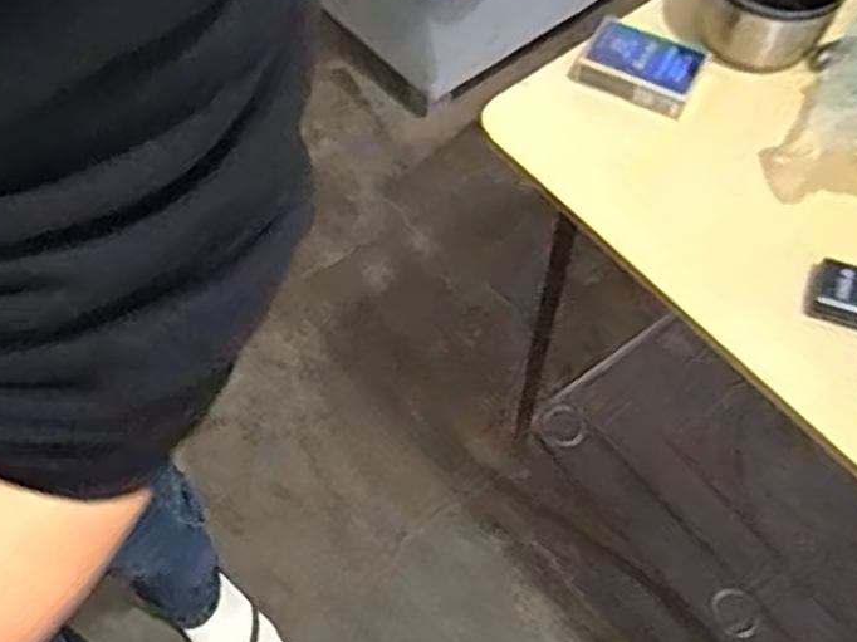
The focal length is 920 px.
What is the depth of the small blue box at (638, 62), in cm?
70.9
